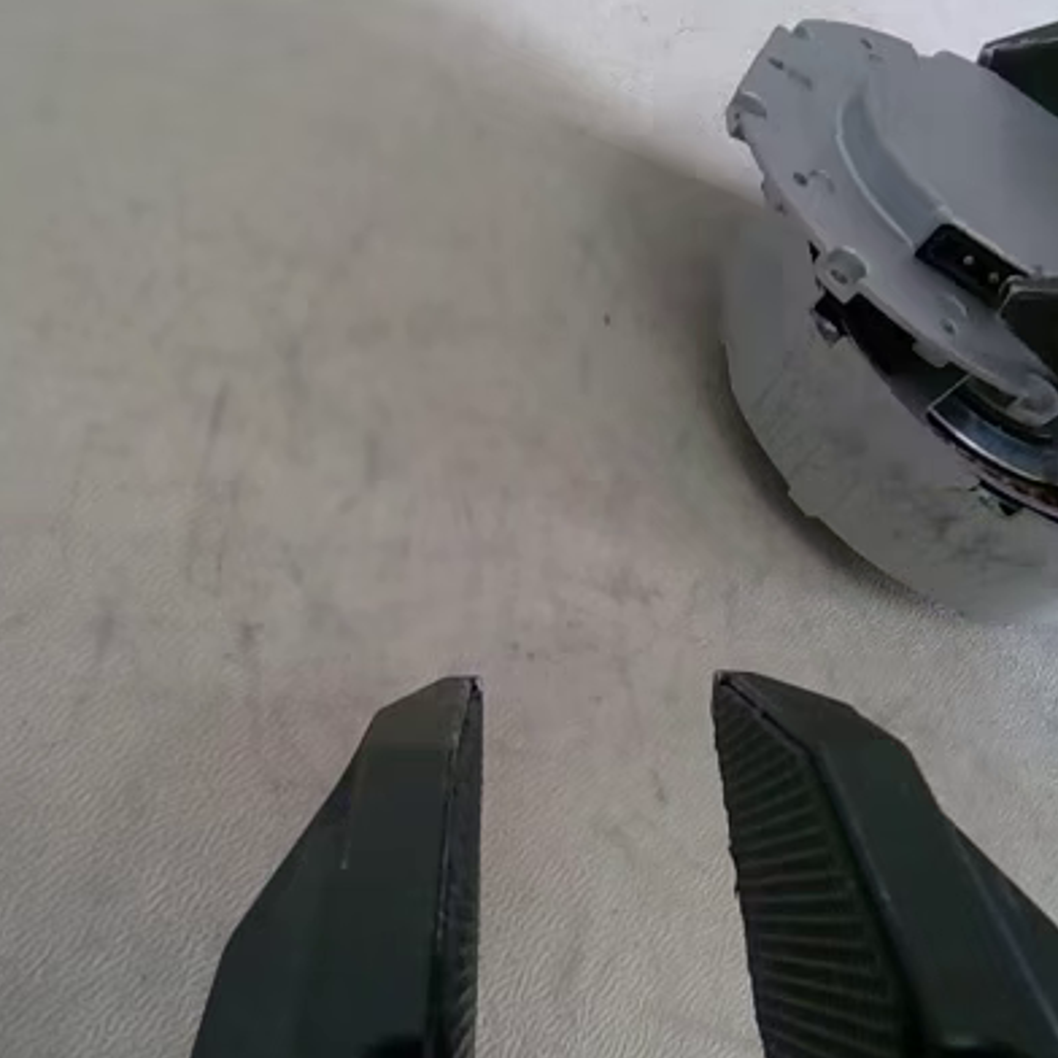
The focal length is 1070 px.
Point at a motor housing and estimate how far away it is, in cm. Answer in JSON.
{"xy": [886, 460], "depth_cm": 15.3}
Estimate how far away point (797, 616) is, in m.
0.164
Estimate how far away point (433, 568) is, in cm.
14.3
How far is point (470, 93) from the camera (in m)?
0.193
